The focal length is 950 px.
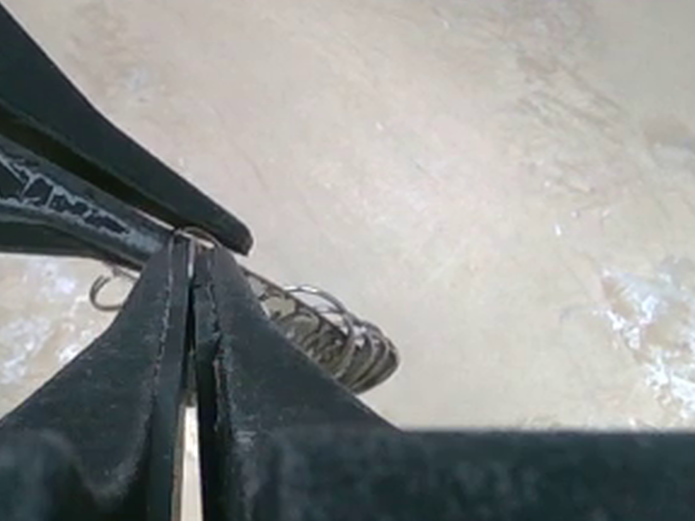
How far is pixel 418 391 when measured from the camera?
17.95 inches

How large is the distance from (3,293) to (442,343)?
222mm

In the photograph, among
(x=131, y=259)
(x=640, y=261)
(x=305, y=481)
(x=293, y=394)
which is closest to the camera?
(x=305, y=481)

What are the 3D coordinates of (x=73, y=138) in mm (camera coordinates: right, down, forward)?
(-45, -20, 152)

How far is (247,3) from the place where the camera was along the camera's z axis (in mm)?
541

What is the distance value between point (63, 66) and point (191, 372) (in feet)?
1.538

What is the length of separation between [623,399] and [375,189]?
0.496 ft

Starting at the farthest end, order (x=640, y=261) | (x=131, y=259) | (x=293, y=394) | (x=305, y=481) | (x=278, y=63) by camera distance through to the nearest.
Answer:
(x=278, y=63) > (x=640, y=261) > (x=131, y=259) > (x=293, y=394) > (x=305, y=481)

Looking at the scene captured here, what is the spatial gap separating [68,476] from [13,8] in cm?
56.2

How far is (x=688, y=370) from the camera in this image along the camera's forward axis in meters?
0.460

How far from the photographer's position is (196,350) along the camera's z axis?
0.335 feet

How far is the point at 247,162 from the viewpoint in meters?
0.501

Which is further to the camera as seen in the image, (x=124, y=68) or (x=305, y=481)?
(x=124, y=68)

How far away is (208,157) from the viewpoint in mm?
502

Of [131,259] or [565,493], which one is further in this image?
[131,259]

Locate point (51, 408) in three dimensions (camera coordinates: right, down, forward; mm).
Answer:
(-26, 13, 82)

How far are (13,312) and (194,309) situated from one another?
0.387m

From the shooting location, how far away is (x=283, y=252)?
48.3 cm

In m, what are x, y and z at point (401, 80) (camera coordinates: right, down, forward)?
(0.029, -0.098, 0.519)

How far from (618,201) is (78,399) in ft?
1.433

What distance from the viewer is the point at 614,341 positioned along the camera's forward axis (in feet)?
1.527

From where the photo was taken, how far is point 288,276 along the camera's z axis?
1.567 ft
